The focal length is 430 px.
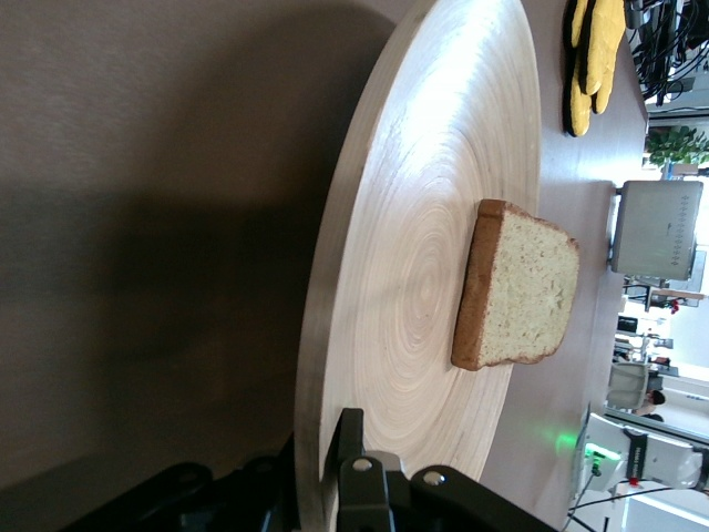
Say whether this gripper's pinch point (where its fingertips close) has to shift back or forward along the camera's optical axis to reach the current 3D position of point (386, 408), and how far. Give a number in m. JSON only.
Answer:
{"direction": "forward", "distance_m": 0.053}

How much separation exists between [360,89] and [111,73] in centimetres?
11.7

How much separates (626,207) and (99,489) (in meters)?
1.242

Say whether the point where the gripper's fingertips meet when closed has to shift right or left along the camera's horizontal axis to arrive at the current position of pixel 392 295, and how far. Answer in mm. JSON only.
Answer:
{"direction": "right", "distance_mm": 27}

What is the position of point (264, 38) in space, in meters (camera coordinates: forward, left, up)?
(0.153, 0.034, 0.084)

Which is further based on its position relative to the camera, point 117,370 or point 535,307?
point 535,307

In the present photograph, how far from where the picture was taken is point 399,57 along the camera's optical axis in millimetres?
132

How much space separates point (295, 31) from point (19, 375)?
0.145m

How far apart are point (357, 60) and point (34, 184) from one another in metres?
0.144

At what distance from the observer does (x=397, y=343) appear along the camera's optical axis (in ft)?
0.731

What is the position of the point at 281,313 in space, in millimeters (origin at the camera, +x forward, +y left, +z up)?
(179, 32, -18)

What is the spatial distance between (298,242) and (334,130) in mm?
53

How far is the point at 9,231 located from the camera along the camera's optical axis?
0.327ft

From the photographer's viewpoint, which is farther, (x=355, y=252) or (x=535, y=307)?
(x=535, y=307)

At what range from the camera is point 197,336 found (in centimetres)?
14.7

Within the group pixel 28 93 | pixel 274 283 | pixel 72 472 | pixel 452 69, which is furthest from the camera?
pixel 452 69

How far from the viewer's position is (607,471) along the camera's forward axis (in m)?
1.058

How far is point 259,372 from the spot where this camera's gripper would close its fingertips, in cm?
3.7

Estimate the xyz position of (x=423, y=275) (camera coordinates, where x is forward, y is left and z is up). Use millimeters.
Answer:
(237, -36, -3)

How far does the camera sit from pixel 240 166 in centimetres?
15.3

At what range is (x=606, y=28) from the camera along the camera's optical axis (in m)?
0.496

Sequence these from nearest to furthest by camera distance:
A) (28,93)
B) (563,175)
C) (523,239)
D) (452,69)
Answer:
(28,93) < (452,69) < (523,239) < (563,175)

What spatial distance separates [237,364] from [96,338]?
5.4 centimetres

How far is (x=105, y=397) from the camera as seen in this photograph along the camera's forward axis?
12.4cm

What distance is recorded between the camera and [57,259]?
10.9 cm

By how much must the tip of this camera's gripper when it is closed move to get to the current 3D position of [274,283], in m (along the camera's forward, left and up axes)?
(0.008, 0.023, 0.057)

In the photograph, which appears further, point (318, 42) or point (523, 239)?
point (523, 239)
